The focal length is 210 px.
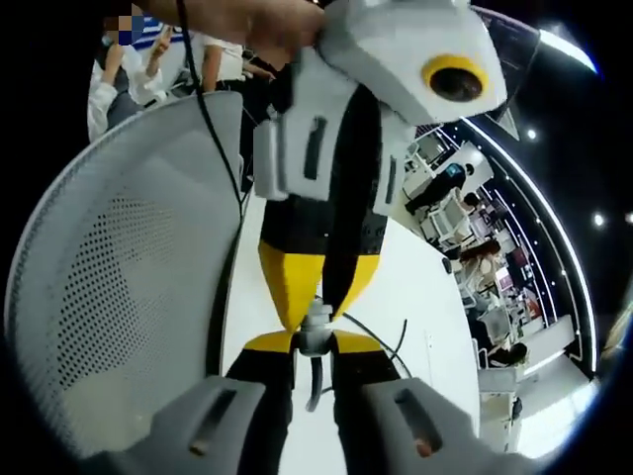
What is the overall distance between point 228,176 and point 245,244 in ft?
0.42

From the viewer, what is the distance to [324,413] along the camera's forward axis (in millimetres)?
252

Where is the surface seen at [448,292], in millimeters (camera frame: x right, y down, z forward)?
(639, 253, 834)

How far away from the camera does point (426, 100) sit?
2.69 inches

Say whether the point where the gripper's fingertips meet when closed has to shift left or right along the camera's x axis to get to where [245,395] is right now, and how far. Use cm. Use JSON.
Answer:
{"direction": "left", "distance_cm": 2.5}

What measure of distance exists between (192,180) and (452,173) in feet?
12.07

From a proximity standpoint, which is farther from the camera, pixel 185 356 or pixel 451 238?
pixel 451 238

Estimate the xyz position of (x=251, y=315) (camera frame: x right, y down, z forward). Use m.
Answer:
(-0.095, 0.112, 0.287)

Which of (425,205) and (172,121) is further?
(425,205)

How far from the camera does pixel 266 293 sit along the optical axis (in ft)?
1.06

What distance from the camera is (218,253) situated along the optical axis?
290 mm

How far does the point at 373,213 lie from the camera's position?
10.6 centimetres

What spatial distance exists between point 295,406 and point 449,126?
6.46m

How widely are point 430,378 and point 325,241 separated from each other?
2.083ft

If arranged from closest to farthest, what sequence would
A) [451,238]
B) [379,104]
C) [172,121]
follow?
[379,104] → [172,121] → [451,238]

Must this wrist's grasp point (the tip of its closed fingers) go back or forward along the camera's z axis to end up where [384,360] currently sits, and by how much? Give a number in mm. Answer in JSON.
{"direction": "back", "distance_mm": 52}

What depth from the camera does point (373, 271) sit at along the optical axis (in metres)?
0.12

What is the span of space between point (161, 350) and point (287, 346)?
0.630ft

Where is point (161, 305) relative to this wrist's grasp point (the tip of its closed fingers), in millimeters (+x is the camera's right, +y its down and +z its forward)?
(-162, 6, 39)

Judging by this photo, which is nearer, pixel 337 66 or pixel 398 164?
pixel 337 66

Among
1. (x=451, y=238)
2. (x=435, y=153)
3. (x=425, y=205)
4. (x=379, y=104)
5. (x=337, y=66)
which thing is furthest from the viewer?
(x=435, y=153)

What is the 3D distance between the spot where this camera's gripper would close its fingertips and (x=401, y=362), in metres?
0.42

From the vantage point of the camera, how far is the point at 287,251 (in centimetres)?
7.9

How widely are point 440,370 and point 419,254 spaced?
1.587 feet

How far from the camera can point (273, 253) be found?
0.08 metres

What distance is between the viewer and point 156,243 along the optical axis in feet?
0.49

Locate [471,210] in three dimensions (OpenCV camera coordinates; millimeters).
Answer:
(1977, -374, 2096)
